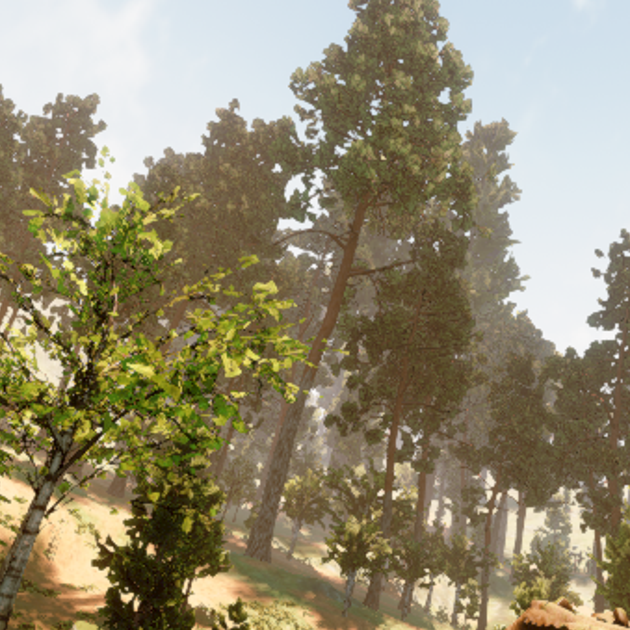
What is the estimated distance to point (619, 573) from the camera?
32853 millimetres

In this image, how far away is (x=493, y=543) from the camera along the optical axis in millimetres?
72428

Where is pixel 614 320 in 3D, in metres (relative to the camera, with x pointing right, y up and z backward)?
(28.90, -0.14, -58.88)

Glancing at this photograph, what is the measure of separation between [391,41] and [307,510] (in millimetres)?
42907

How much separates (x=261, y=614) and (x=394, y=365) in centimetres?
2095

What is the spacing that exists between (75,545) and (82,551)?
522mm

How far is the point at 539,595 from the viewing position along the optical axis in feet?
80.7

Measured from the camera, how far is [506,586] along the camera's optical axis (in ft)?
227

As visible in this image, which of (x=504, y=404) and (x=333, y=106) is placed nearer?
(x=333, y=106)

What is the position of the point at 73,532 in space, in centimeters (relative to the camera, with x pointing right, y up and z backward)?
(-1368, -1201, -3456)

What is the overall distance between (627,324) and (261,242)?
34.3 meters

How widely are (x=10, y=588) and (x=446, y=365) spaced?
126 feet

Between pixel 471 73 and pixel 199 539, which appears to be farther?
pixel 471 73

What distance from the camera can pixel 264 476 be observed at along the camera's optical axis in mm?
74870

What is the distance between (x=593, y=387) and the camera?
2342 inches

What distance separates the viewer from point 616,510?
52913 millimetres

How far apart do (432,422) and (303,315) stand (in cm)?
2426

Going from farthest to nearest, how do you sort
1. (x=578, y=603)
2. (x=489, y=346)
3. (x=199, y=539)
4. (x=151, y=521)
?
(x=489, y=346), (x=578, y=603), (x=199, y=539), (x=151, y=521)

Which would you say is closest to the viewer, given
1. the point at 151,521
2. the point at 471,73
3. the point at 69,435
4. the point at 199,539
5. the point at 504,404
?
the point at 69,435

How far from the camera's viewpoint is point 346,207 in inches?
2210

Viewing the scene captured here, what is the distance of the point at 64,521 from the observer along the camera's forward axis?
113 feet

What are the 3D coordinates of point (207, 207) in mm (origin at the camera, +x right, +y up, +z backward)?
(-9383, 9583, -50512)

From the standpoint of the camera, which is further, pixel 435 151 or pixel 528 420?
pixel 528 420
